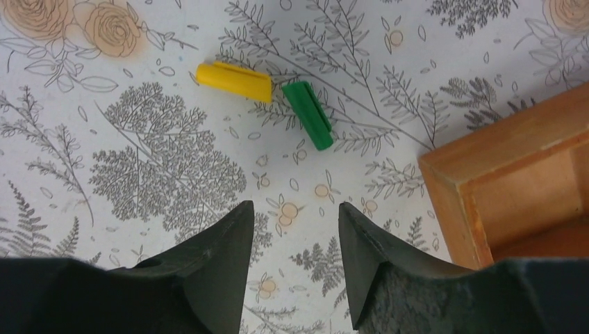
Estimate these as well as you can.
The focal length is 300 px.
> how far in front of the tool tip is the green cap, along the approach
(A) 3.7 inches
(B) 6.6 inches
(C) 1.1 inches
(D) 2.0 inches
D
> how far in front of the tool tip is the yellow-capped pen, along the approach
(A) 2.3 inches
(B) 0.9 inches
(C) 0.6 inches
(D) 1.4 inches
A
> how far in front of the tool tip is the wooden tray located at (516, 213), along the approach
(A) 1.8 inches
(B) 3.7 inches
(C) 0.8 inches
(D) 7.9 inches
C
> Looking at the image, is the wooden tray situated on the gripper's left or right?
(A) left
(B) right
B
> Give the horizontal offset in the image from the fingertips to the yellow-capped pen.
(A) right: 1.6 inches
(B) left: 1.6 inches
B
